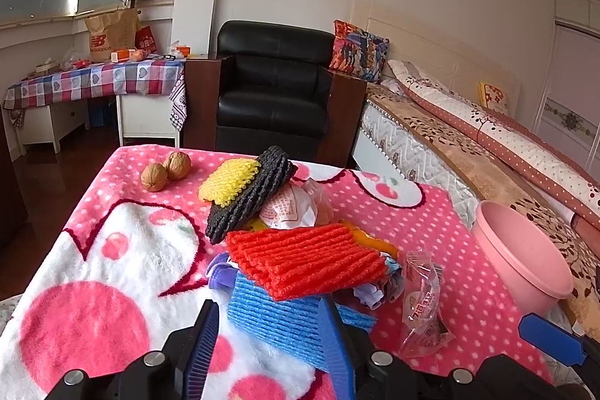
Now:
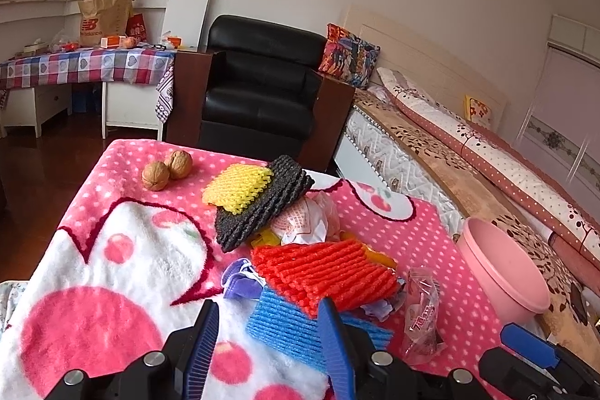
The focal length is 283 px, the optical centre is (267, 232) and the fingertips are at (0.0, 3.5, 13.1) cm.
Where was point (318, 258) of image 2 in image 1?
[295, 242]
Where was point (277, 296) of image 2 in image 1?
[249, 280]
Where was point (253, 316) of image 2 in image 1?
[231, 304]
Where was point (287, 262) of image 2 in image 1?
[259, 246]
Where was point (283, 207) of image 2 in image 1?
[267, 195]
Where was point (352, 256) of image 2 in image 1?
[336, 240]
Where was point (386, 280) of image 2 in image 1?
[370, 263]
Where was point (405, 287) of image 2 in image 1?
[403, 273]
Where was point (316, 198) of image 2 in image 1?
[305, 186]
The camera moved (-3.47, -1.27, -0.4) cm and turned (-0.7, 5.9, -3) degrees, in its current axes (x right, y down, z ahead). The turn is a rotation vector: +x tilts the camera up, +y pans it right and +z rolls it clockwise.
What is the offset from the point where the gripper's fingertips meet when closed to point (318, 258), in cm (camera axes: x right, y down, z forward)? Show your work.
Same point in image 1: (295, 242)
Lens distortion: small
Without the rotation = (295, 242) rotated by (0.7, -5.9, 3) degrees = (265, 239)
Parallax in x = 265 - 318 = -53 px
Pixels from centre = 265 - 267 = -2 px
Depth = (focal length * move right - pixels from centre * move ahead) / parallax = (283 * (-3.47) - (-2) * (-0.4)) / (-53) = (-982.01 - 0.8) / (-53) = -982.81 / (-53) = 18.5 cm
Right of the camera = (x - centre x) * depth / focal length = (318 - 267) * 18.5 / 283 = 3.3 cm
Down from the camera = (y - centre y) * depth / focal length = (258 - 232) * 18.5 / 283 = 1.7 cm
From the fingertips = (right, down, depth) - fingertips = (3.3, 1.7, 18.5) - (0.0, 3.5, 13.1) = (3.3, -1.8, 5.4) cm
Would the fingertips close on that exact spot? no
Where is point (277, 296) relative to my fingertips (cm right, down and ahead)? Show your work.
Same point in image 1: (249, 280)
Lens distortion: small
Without the rotation = (249, 280) rotated by (0.7, -5.9, 3) degrees = (217, 275)
Parallax in x = 217 - 277 = -60 px
Pixels from centre = 217 - 267 = -50 px
Depth = (focal length * move right - pixels from centre * move ahead) / parallax = (283 * (-3.47) - (-50) * (-0.4)) / (-60) = (-982.01 - 20) / (-60) = -1002.01 / (-60) = 16.7 cm
Right of the camera = (x - centre x) * depth / focal length = (277 - 267) * 16.7 / 283 = 0.6 cm
Down from the camera = (y - centre y) * depth / focal length = (296 - 232) * 16.7 / 283 = 3.8 cm
From the fingertips = (right, down, depth) - fingertips = (0.6, 3.8, 16.7) - (0.0, 3.5, 13.1) = (0.6, 0.3, 3.6) cm
Would the fingertips close on that exact spot? no
